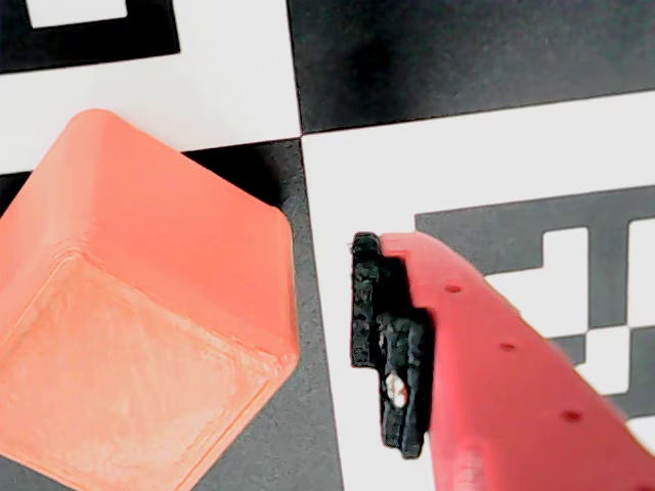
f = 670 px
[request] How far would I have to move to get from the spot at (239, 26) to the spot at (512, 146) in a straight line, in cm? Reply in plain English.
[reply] The 3D distance between the spot at (239, 26) and the spot at (512, 146) comes to 4.3 cm.
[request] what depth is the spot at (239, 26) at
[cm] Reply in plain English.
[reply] From the lens, the spot at (239, 26) is about 8.8 cm away.
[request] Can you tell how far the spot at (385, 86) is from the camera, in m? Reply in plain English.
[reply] The distance between the lens and the spot at (385, 86) is 0.094 m.
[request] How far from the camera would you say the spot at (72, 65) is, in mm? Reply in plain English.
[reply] The spot at (72, 65) has a depth from the camera of 87 mm.
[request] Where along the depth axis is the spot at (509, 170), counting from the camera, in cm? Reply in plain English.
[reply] The spot at (509, 170) has a depth from the camera of 10.2 cm.
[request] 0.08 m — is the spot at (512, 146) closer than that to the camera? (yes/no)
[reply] no
